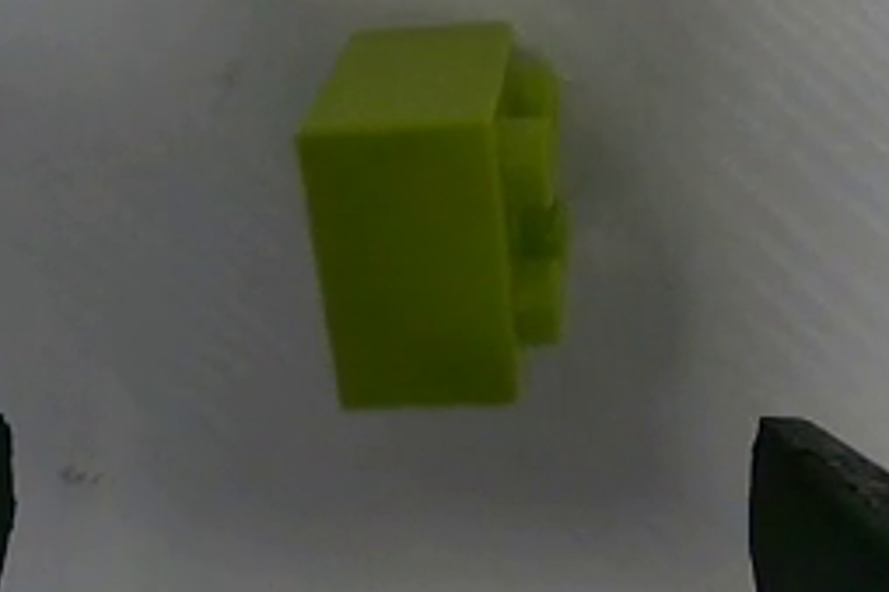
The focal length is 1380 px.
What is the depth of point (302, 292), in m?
0.176
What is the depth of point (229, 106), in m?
0.166
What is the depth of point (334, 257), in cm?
13.8
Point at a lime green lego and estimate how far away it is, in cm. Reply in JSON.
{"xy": [428, 138], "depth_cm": 13.1}
